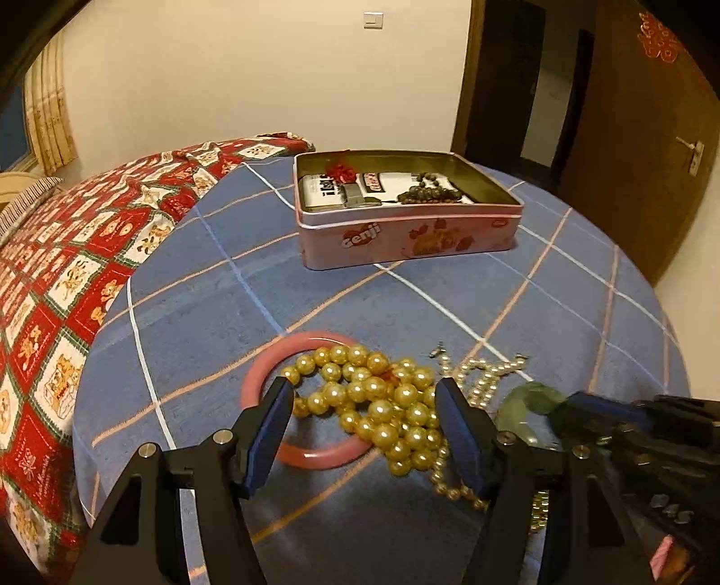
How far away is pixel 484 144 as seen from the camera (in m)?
2.391

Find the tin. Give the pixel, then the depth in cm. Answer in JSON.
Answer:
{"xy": [405, 239], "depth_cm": 20.5}

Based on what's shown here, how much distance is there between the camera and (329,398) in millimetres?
127

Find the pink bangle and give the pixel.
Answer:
[261, 383]

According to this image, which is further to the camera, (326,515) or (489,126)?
(489,126)

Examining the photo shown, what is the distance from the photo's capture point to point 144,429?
106mm

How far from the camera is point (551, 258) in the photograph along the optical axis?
9.27 inches

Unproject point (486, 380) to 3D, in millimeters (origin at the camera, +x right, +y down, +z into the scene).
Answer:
(71, 40, 145)

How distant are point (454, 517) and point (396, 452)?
1.85 inches

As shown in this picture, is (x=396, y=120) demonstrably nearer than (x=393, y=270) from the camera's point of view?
No

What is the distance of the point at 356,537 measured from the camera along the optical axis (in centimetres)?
9.1

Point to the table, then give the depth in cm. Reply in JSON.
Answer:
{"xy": [563, 315], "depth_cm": 18.5}

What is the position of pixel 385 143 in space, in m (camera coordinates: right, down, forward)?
(0.117, -0.859, 1.244)

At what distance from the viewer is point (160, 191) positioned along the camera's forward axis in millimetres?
303

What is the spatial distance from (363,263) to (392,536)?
18.2 cm

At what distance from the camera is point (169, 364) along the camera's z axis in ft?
0.452

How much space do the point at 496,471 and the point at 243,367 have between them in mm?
137

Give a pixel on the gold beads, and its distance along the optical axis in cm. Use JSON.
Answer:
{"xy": [383, 405], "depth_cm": 11.2}

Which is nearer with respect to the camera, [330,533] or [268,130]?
[330,533]

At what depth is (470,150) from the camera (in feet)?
8.108

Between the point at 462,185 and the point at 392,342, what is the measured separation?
24.8 cm
